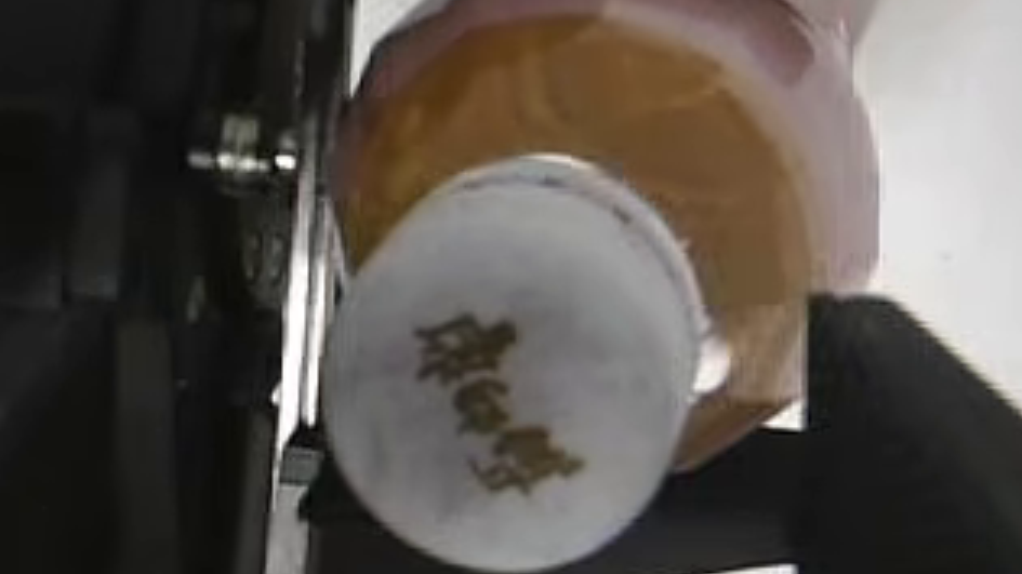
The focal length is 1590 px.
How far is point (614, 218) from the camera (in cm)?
12.8
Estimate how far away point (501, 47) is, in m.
0.164
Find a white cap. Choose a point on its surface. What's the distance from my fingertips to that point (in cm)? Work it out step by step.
Where the fingertips would meet: at (459, 423), depth ≈ 12.1 cm
White cap: at (514, 361), depth ≈ 12.2 cm
Forward = object depth - fingertip depth = 12.2 - 12.1 = 0.1 cm
Right of the fingertips ≈ 0.4 cm
Down from the fingertips ≈ -0.5 cm
Straight-line distance = √(forward² + right² + down²) = √(0.1² + 0.4² + (-0.5)²) = 0.6 cm
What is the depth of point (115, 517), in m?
0.119
